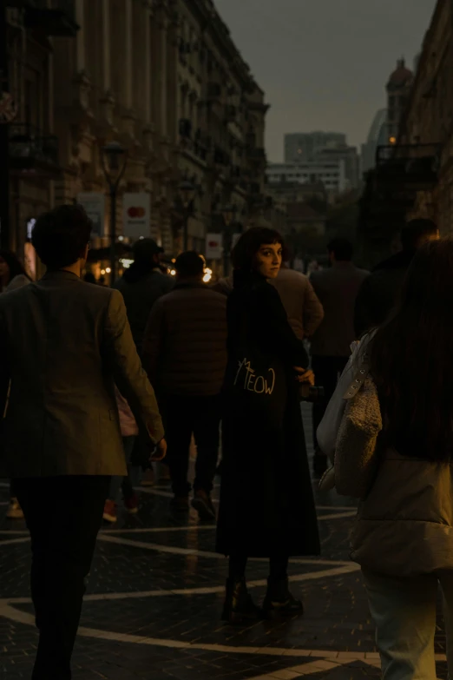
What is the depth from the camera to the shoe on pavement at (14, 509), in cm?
1062.5
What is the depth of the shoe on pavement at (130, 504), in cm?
1098.4
